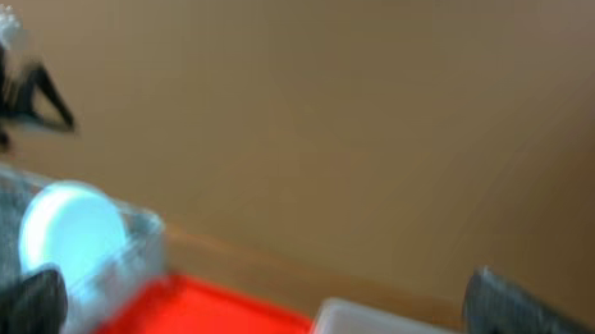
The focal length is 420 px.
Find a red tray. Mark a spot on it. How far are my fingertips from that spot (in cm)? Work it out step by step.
Where the fingertips would meet: at (264, 288), depth ≈ 9.5 cm
Red tray: at (190, 324), depth ≈ 62.9 cm
Ahead = object depth - fingertip depth = 62.9 - 9.5 = 53.4 cm
Right of the fingertips ≈ -11.4 cm
Down from the fingertips ≈ 25.3 cm
Straight-line distance = √(ahead² + right² + down²) = √(53.4² + (-11.4)² + 25.3²) = 60.2 cm
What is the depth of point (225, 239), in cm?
85.6
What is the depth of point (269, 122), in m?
0.761
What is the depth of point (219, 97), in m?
0.781
